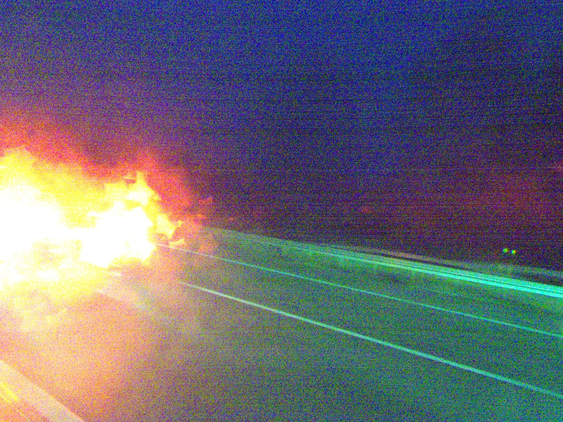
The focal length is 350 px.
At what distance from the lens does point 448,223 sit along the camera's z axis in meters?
22.7

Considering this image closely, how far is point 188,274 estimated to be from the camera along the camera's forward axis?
320 inches

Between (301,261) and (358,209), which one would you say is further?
(358,209)

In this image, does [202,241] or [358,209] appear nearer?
[202,241]

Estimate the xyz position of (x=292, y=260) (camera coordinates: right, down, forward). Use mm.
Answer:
(465, 1950, 14026)

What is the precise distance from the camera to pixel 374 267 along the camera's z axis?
12945 millimetres

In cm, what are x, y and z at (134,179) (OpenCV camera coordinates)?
(-174, -36, 412)

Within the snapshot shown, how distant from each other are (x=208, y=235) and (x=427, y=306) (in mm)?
13473

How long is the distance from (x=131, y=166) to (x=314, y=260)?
10.9 meters

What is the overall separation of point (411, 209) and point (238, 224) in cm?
1222

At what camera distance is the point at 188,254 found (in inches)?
468

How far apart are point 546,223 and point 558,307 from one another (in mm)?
12796

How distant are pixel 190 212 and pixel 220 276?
1878 cm

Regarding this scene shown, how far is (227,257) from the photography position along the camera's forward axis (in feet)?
38.0

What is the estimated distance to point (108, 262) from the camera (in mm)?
3778

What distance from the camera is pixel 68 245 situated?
347cm

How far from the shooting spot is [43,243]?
3.37m

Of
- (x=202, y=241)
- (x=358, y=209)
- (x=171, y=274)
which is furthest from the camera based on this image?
(x=358, y=209)

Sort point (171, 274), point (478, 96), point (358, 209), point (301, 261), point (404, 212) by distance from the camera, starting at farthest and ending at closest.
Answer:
point (358, 209)
point (404, 212)
point (301, 261)
point (171, 274)
point (478, 96)

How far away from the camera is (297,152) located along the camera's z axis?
43.2 m

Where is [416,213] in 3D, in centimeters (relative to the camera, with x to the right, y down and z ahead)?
(920, 19, 2363)

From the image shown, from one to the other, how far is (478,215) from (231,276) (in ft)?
65.1

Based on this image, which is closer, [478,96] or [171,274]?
[478,96]
